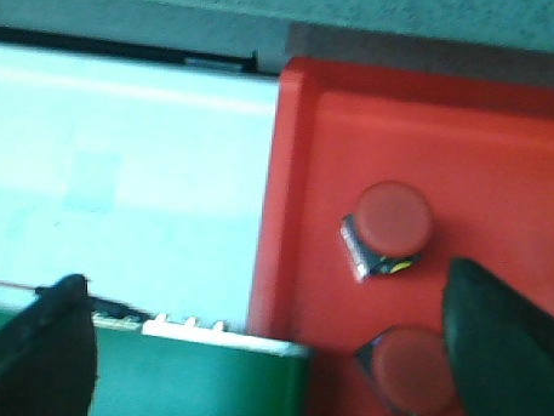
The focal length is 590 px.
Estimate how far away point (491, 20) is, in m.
0.297
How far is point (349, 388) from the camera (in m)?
0.327
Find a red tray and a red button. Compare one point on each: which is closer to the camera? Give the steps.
Red tray: pixel (533, 176), depth ~ 36.3 cm
Red button: pixel (393, 217), depth ~ 28.2 cm
Comparison: 28.2 < 36.3
Answer: red button
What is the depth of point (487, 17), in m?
0.297
